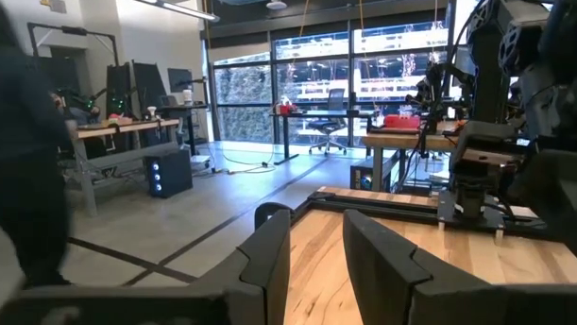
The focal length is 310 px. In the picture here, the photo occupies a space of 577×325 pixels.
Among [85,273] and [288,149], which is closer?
[85,273]

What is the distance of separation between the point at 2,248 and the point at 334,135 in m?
4.139

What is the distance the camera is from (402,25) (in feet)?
13.908

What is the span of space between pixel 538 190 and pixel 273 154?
16.959 feet

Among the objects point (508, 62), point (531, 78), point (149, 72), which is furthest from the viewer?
point (149, 72)

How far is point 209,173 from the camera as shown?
4.610 m

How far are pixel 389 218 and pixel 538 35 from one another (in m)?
0.490

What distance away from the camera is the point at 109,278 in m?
2.026

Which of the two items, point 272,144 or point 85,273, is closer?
point 85,273

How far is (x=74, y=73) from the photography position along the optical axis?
4176 millimetres

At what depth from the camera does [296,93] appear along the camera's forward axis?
198.77 inches

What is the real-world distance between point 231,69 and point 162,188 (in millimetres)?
2735

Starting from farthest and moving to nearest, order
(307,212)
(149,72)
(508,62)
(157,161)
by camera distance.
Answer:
(149,72), (157,161), (307,212), (508,62)

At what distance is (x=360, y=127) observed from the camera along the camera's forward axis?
478.9cm

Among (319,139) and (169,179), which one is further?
(319,139)

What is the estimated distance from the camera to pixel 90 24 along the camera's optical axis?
452.8 centimetres

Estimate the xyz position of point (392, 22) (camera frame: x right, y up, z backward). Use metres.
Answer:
(1.457, 1.964, -4.278)

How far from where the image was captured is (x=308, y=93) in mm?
4961

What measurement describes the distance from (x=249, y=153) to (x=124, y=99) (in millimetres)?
2322

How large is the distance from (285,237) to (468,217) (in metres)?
0.690

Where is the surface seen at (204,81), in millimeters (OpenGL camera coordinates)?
(-1363, 1309, -4994)

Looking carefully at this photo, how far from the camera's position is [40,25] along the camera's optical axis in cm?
396.3

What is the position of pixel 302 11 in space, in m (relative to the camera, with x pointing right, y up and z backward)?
(0.219, 2.316, -4.723)
